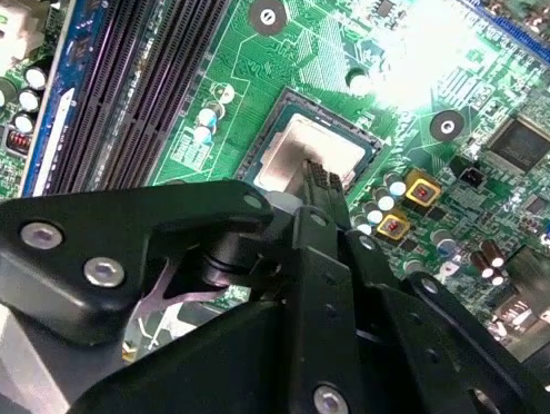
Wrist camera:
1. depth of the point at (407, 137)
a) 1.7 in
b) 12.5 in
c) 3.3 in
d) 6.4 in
d
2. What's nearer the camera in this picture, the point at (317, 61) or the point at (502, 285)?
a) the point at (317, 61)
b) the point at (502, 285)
a
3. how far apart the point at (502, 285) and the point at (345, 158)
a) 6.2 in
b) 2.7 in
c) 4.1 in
c
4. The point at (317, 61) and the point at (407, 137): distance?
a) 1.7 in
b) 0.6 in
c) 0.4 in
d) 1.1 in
a
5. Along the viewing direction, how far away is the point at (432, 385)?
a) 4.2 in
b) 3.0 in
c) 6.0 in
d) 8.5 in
b
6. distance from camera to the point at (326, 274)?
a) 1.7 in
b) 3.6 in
b
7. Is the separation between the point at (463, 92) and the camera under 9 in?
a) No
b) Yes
b
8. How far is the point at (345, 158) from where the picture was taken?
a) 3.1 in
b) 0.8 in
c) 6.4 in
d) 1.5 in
c
